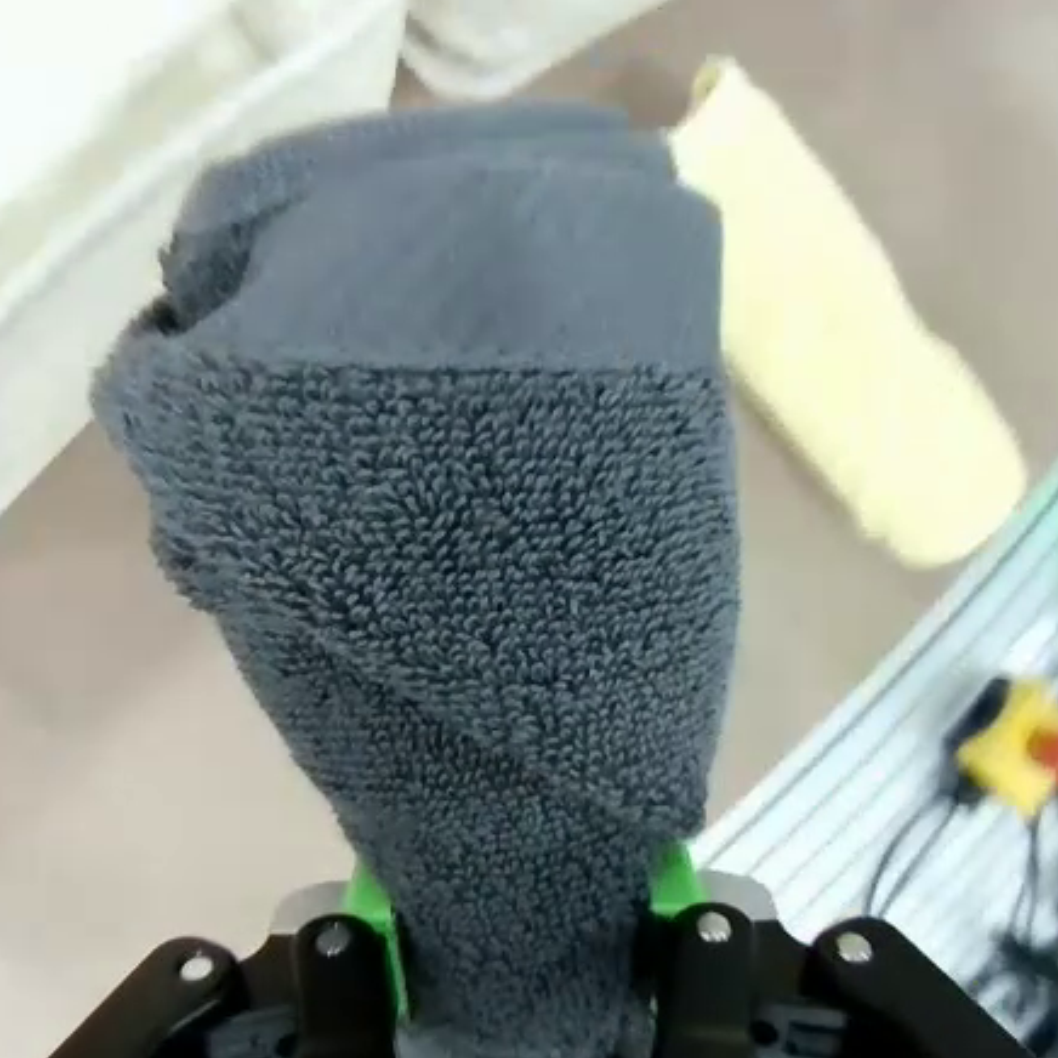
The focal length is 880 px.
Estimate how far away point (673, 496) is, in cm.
8.9
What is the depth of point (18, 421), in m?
0.249
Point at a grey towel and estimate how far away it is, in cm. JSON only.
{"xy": [411, 404], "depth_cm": 7.9}
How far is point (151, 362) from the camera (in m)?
0.081
